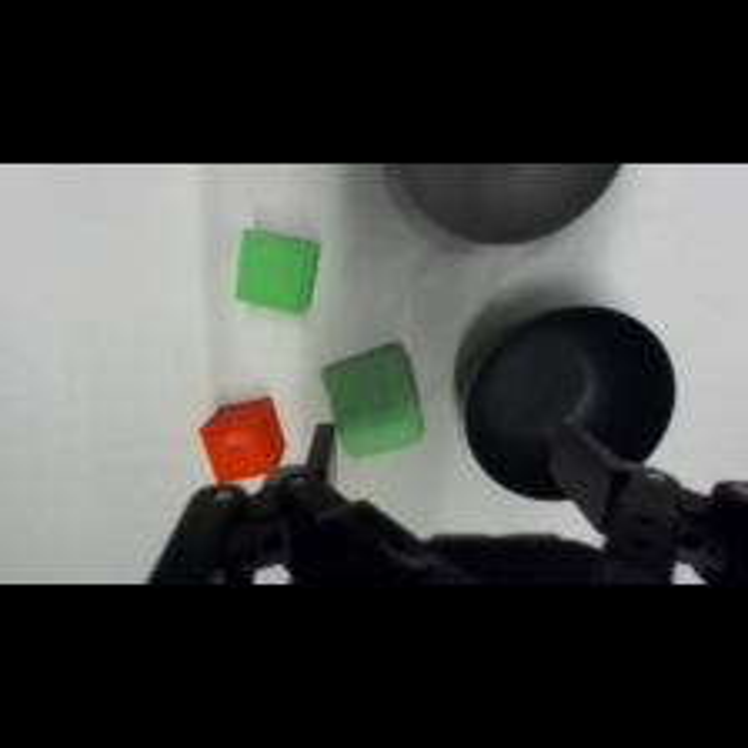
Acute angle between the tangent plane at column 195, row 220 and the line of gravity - 90°
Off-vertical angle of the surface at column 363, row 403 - 51°
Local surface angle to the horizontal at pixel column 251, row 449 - 1°
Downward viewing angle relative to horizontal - 74°
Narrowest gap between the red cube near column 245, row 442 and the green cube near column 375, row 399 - 5.4 cm
